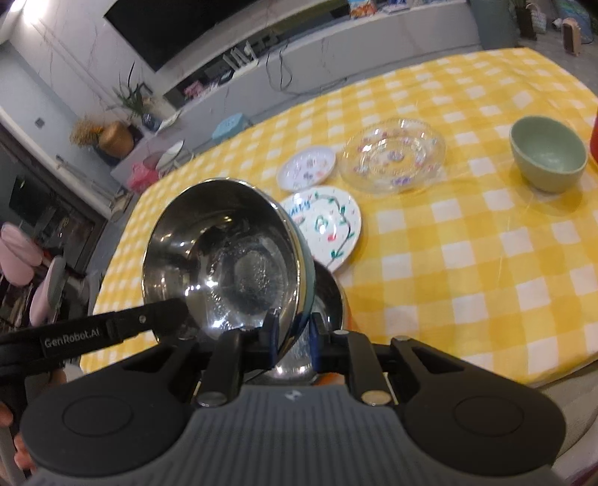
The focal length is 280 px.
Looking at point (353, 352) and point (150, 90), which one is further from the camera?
point (150, 90)

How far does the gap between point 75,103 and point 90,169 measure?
717mm

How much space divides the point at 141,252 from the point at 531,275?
71.6 cm

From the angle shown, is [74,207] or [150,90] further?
[74,207]

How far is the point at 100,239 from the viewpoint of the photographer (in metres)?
2.317

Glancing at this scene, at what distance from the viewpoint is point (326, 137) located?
462mm

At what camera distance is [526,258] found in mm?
203

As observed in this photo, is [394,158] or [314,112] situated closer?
[394,158]

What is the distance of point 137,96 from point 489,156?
243.3 cm

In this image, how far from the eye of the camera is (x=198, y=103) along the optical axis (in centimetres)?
170.7

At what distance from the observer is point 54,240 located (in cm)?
253.1

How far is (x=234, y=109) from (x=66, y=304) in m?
1.912

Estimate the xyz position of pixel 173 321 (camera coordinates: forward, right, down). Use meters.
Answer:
(0.166, -0.079, 0.045)

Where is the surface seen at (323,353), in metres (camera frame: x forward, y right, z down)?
(0.092, 0.010, 0.035)

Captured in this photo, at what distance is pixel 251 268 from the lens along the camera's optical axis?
0.185 meters

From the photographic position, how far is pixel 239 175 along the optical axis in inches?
21.14

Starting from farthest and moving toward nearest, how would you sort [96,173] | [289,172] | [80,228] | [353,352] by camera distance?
[80,228] → [96,173] → [289,172] → [353,352]

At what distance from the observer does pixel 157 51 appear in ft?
4.794

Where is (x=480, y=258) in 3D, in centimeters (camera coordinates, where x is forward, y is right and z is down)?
(23.2, 18.2, 0.6)

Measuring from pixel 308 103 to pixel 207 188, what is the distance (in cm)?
51.4

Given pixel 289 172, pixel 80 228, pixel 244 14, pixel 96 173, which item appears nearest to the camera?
pixel 289 172

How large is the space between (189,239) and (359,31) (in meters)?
1.725

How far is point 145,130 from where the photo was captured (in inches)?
80.22
